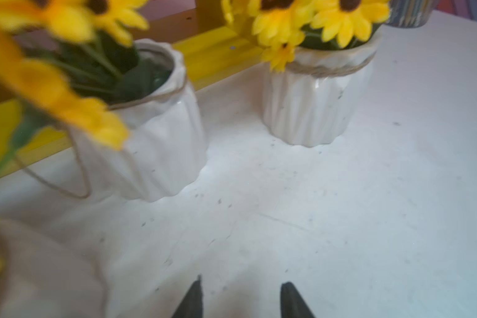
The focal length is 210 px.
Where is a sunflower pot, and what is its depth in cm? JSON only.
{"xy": [312, 95], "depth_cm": 16.3}
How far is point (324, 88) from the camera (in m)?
0.16
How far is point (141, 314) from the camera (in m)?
0.13
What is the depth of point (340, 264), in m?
0.14
